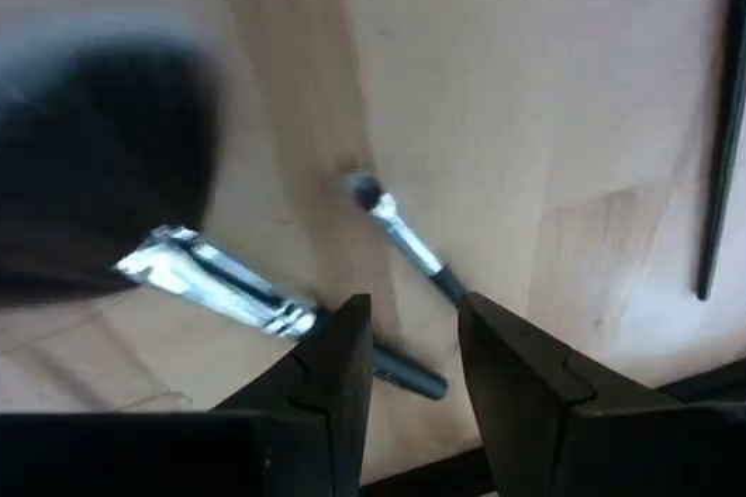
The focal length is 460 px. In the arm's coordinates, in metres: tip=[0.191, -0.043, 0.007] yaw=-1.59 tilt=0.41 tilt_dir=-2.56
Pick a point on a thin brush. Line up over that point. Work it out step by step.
Thin brush: at (403, 242)
Where the gripper would land: (399, 251)
Offset right in the image ≈ 0.001 m
Offset up in the image ≈ 0.002 m
Image right, in the arm's axes = (cos(yaw), sin(yaw)) = (cos(-1.59), sin(-1.59)) = (-0.019, -1.000)
Image up, in the arm's axes = (-sin(yaw), cos(yaw)) = (1.000, -0.019)
Move = offset right × image right + offset up × image up = 0.001 × (-0.019, -1.000) + 0.002 × (1.000, -0.019) = (0.002, -0.001) m
New position = tip + move = (0.191, -0.043) + (0.002, -0.001) = (0.193, -0.044) m
Distance to move = √(0.002² + (-0.001)²) = 0.002 m
Lined up before the move (within 0.02 m)? 0.002 < 0.02, so yes
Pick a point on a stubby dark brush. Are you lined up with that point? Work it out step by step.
Stubby dark brush: at (89, 173)
Where the gripper would land: (399, 251)
Offset right in the image ≈ -0.066 m
Offset up in the image ≈ 0.037 m
Image right, in the arm's axes = (cos(yaw), sin(yaw)) = (cos(-1.59), sin(-1.59)) = (-0.019, -1.000)
Image up, in the arm's axes = (-sin(yaw), cos(yaw)) = (1.000, -0.019)
Move = offset right × image right + offset up × image up = -0.066 × (-0.019, -1.000) + 0.037 × (1.000, -0.019) = (0.038, 0.065) m
New position = tip + move = (0.191, -0.043) + (0.038, 0.065) = (0.229, 0.022) m
Distance to move = √(0.038² + 0.065²) = 0.075 m
Lined up (within 0.02 m)? 0.075 ≥ 0.02, so no
